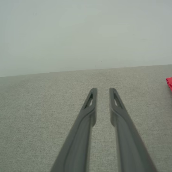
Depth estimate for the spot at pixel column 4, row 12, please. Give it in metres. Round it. The spot at pixel column 4, row 12 has a depth from the camera of 0.66 metres.
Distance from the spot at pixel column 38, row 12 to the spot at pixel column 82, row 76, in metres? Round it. Between the spot at pixel column 82, row 76 and the spot at pixel column 38, row 12, the distance is 0.45 metres.
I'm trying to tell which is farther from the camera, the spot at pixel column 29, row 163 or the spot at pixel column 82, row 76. From the camera's viewpoint, the farther of the spot at pixel column 29, row 163 and the spot at pixel column 82, row 76 is the spot at pixel column 82, row 76.
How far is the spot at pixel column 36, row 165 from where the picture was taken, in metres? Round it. Looking through the camera, the spot at pixel column 36, row 165 is about 0.20 metres away.
